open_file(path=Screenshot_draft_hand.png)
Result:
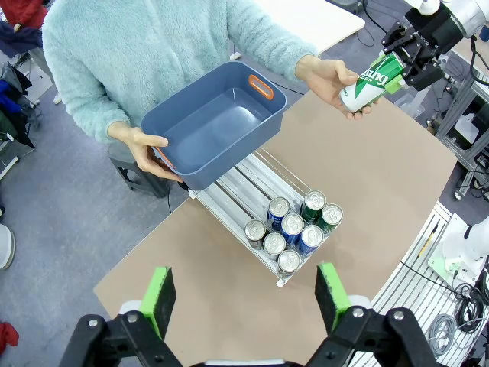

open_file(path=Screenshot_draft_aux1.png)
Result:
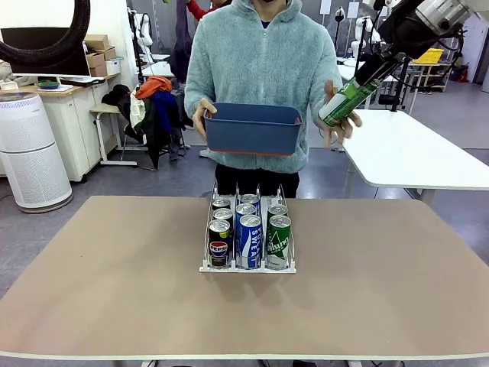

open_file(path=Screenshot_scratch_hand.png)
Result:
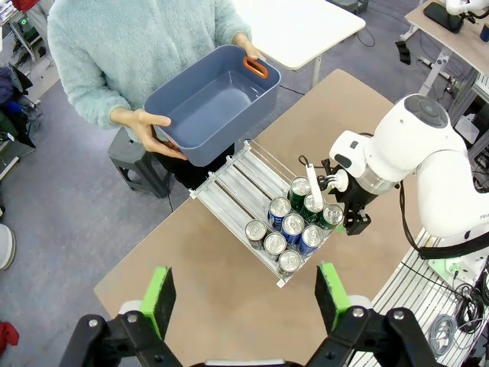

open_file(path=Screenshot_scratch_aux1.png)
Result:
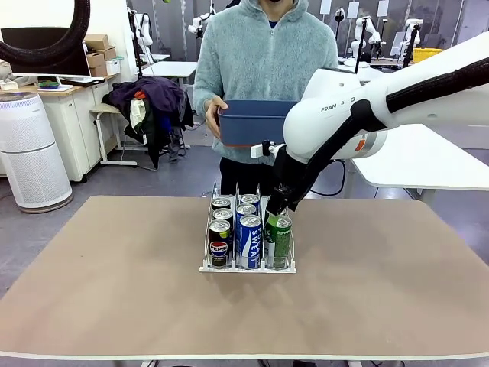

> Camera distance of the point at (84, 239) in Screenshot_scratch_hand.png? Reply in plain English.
171 centimetres.
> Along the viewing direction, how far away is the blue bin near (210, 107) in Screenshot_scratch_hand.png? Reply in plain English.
That's 68 centimetres.
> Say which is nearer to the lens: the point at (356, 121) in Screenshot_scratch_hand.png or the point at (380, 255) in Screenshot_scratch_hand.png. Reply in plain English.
Should be the point at (380, 255) in Screenshot_scratch_hand.png.
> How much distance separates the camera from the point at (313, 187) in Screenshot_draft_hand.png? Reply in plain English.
It's about 80 centimetres away.
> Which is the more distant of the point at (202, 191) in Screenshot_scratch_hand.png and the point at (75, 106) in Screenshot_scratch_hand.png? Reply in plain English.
That would be the point at (202, 191) in Screenshot_scratch_hand.png.
